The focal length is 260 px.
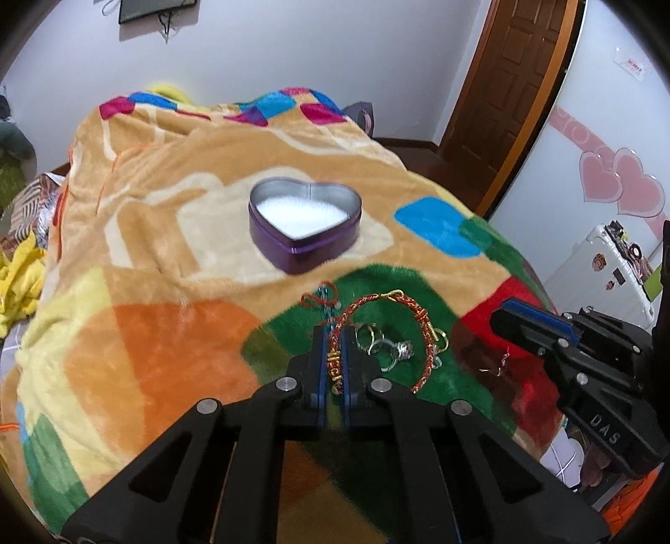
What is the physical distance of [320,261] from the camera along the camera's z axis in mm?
200

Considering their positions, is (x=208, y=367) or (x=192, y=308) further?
(x=192, y=308)

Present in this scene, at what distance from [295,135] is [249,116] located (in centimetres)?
38.2

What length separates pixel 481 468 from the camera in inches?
1.59

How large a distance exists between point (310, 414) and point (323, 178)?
10.81 inches

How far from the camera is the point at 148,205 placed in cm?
20.9

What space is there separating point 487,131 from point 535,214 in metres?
1.004

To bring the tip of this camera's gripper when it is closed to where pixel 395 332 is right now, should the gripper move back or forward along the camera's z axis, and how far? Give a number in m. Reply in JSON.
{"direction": "forward", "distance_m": 0.042}

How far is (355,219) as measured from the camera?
0.213m

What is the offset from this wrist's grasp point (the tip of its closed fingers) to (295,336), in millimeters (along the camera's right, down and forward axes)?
(-25, 8, 30)

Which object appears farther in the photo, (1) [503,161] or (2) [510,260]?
(1) [503,161]

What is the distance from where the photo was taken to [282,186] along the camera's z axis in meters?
0.235

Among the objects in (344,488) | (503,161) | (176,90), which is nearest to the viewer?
(344,488)

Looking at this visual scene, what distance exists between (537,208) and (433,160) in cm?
120.7

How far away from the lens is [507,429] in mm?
127

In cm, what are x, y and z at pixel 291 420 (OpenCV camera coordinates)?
(-1.4, 4.6, 6.8)

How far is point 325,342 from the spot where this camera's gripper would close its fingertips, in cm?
2.5

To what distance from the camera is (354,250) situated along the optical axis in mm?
224

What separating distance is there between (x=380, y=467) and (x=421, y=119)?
2215 mm

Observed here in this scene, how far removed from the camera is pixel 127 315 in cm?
12.0

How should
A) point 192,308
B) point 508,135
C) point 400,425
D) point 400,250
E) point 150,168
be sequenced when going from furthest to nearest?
point 508,135 > point 150,168 > point 400,250 > point 192,308 > point 400,425

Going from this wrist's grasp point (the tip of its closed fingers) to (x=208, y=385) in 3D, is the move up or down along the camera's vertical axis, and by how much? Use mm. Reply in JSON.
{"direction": "down", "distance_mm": 23}

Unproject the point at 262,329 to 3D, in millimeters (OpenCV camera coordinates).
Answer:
(-48, 39, 160)

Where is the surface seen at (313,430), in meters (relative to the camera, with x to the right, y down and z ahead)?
(-0.007, 0.049, 0.067)

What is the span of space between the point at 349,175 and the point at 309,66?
1.316 metres

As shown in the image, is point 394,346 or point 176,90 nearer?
point 394,346

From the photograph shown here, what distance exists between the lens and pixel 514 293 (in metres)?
0.206
